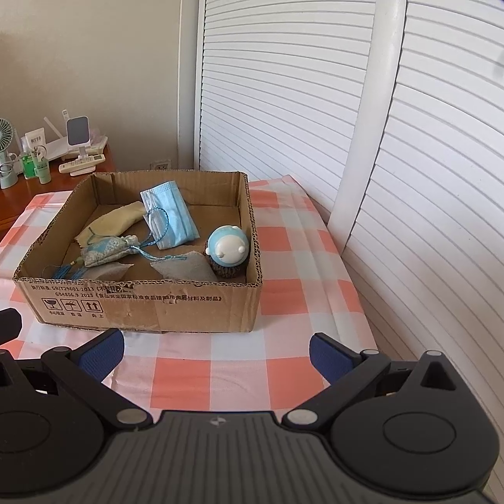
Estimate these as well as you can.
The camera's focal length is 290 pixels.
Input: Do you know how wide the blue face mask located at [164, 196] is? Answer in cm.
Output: 5.5
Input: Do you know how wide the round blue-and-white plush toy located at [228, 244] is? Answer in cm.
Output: 4.5
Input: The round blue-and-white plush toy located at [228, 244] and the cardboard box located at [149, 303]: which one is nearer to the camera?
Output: cardboard box
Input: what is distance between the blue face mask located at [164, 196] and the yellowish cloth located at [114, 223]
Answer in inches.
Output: 3.3
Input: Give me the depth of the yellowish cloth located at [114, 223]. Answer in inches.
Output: 15.4
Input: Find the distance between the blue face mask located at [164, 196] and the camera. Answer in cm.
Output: 37.0
